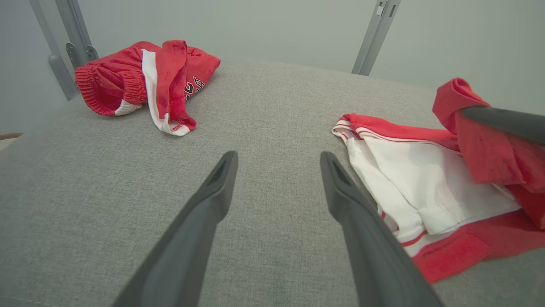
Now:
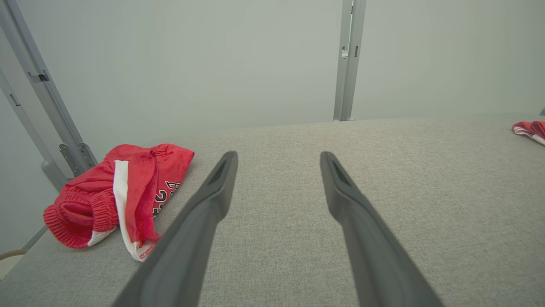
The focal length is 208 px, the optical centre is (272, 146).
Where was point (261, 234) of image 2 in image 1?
[281, 137]
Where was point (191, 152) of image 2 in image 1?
[218, 60]
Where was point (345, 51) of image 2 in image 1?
[381, 8]
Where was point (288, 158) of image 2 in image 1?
[310, 88]
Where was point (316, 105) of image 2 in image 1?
[336, 60]
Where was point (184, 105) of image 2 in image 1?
[202, 27]
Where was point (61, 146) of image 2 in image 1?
[68, 45]
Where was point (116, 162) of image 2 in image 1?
[143, 50]
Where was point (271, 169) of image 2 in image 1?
[294, 92]
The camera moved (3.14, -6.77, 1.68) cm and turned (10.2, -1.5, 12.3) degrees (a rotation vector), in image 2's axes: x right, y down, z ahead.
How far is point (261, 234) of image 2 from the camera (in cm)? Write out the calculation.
In image 1: (281, 137)
Lens distortion: small
With the camera's turn undone = (281, 137) rotated by (-10.2, 1.5, -12.3) degrees = (288, 172)
Disparity in y = 172 − 234 = -62 px
Pixels from centre = 172 − 146 = 26 px
Depth = (focal length × move down − pixels from centre × move ahead) / disparity = (208 × (-6.77) − 26 × 1.68) / (-62) = (-1408.16 − 43.68) / (-62) = -1451.84 / (-62) = 23.4 cm
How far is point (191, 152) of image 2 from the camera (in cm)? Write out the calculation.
In image 1: (218, 60)
Lens distortion: small
With the camera's turn undone = (218, 60) rotated by (-10.2, 1.5, -12.3) degrees = (214, 113)
Disparity in y = 113 − 152 = -39 px
Pixels from centre = 113 − 146 = -33 px
Depth = (focal length × move down − pixels from centre × move ahead) / disparity = (208 × (-6.77) − (-33) × 1.68) / (-39) = (-1408.16 − (-55.44)) / (-39) = -1352.72 / (-39) = 34.7 cm
